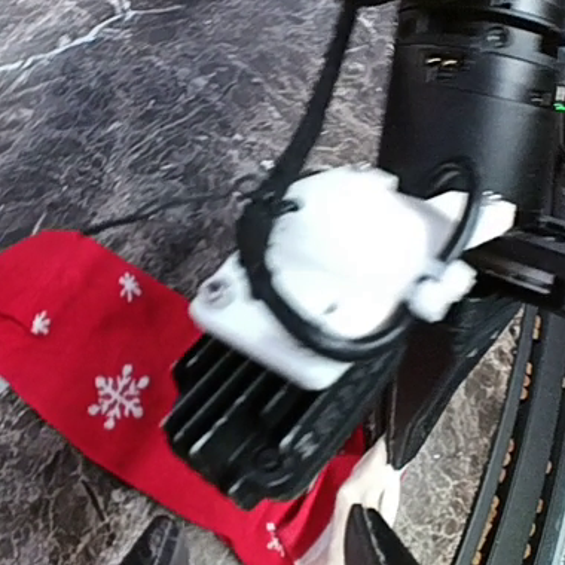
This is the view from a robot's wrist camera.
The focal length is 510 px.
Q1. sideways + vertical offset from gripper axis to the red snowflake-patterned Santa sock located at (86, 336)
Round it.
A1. Move 7 centimetres to the left and 2 centimetres down.

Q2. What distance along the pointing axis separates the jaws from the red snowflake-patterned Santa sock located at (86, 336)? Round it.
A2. I'd say 11 centimetres.

